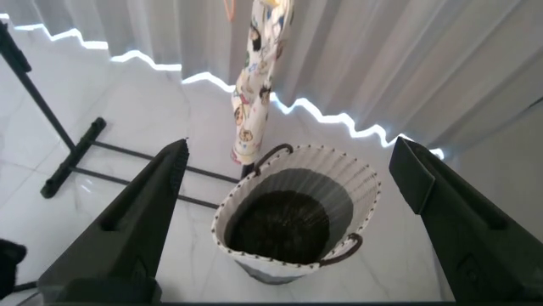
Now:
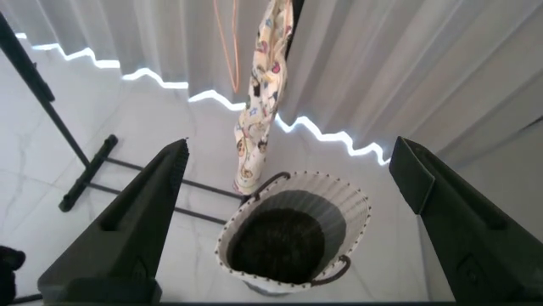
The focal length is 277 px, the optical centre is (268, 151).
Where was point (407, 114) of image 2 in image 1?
[413, 91]
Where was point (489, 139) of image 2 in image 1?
[499, 115]
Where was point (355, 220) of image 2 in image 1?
[363, 199]
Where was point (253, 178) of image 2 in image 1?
[253, 143]
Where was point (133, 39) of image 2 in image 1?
[122, 16]
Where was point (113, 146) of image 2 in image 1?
[101, 130]
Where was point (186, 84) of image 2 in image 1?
[179, 66]
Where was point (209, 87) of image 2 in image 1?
[204, 68]
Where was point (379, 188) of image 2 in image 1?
[383, 172]
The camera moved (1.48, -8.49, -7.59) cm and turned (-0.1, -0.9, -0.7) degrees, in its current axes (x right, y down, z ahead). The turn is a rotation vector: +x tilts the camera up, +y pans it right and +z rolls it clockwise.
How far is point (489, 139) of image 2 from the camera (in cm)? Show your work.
In image 1: (499, 115)
Lens distortion: small
With the camera's turn undone = (499, 115) rotated by (0.1, 0.9, 0.7) degrees = (507, 117)
Disparity in y = 117 − 139 = -22 px
Pixels from centre = 117 − 151 = -34 px
Depth = (focal length × move down − pixels from centre × move ahead) / disparity = (277 × (-8.49) − (-34) × (-7.59)) / (-22) = (-2351.73 − 258.06) / (-22) = -2609.79 / (-22) = 118.6 cm
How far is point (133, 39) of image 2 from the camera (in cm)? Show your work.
In image 1: (122, 16)
Lens distortion: small
With the camera's turn undone = (122, 16) rotated by (0.1, 0.9, 0.7) degrees = (129, 15)
Disparity in y = 15 − 39 = -24 px
Pixels from centre = 15 − 151 = -136 px
Depth = (focal length × move down − pixels from centre × move ahead) / disparity = (277 × (-8.49) − (-136) × (-7.59)) / (-24) = (-2351.73 − 1032.24) / (-24) = -3383.97 / (-24) = 141.0 cm
